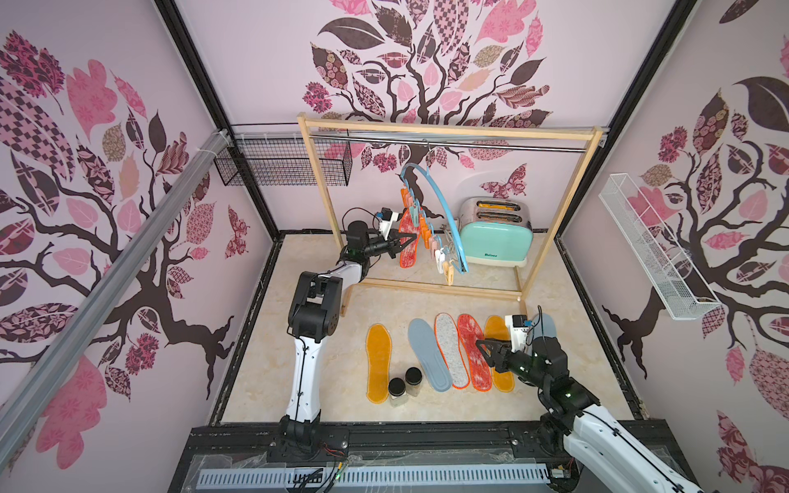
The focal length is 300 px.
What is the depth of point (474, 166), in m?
1.065
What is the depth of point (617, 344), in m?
0.959
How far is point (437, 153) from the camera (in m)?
1.023
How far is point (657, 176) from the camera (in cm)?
79.5
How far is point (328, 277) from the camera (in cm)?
66.8
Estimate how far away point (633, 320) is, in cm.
88.6
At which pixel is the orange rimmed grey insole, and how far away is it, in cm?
(445, 328), 95.6 cm
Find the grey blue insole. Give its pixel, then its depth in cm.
(421, 332), 95.4 cm
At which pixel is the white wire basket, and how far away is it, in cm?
(635, 222), 86.9 cm
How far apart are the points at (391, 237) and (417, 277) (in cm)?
25.6
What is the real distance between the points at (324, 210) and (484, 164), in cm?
59.1
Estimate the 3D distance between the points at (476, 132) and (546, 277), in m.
0.695
